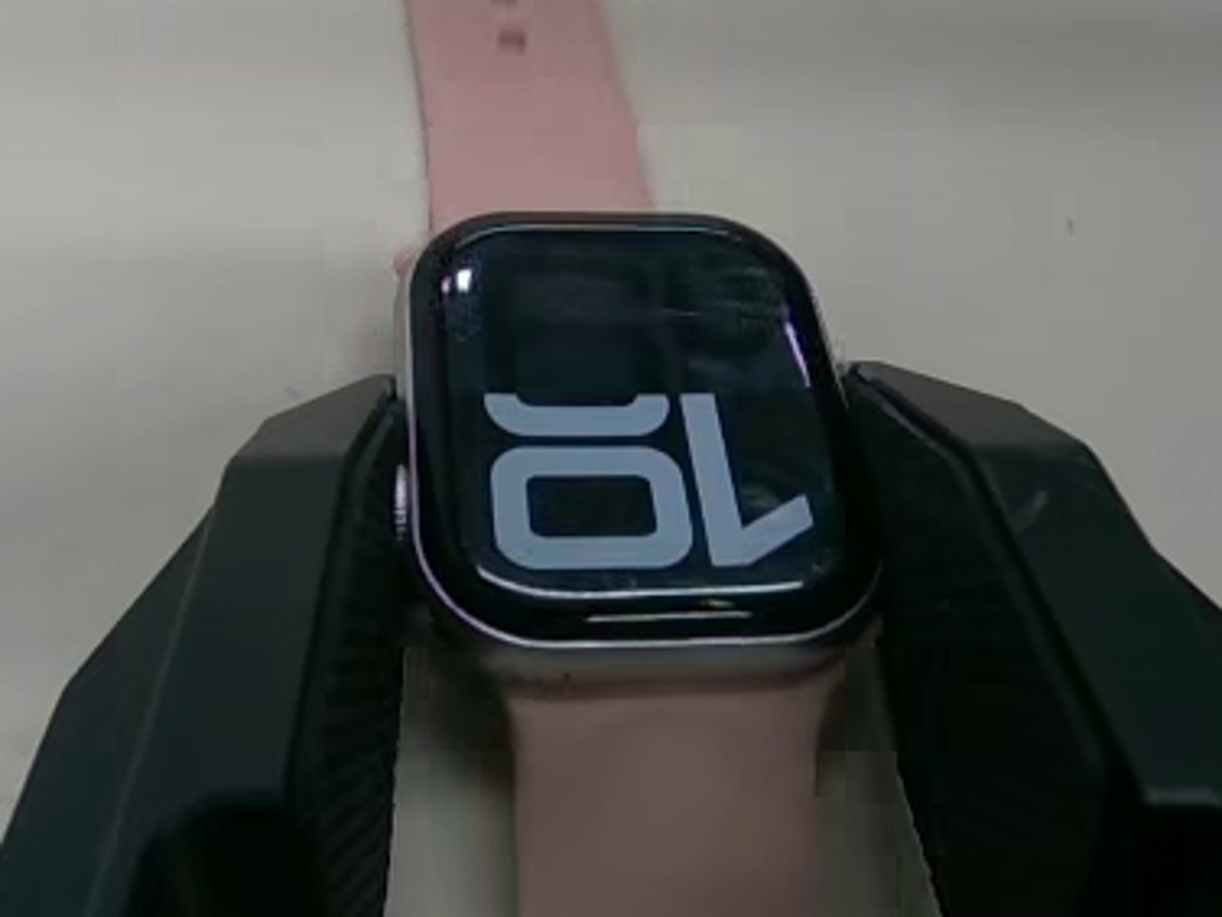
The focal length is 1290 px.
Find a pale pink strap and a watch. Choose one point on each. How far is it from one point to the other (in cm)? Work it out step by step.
Pale pink strap: at (528, 121), depth: about 13.2 cm
Watch: at (638, 518), depth: about 8.8 cm
Offset in the image plane: about 3.3 cm
Depth offset = 13.2 - 8.8 = 4.4 cm
Straight-line distance = sqrt(offset in the image plane^2 + depth offset^2) = sqrt(3.3^2 + 4.4^2) = 5.5 cm
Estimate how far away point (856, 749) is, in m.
0.097
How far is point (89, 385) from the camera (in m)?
0.114
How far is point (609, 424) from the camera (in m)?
0.093
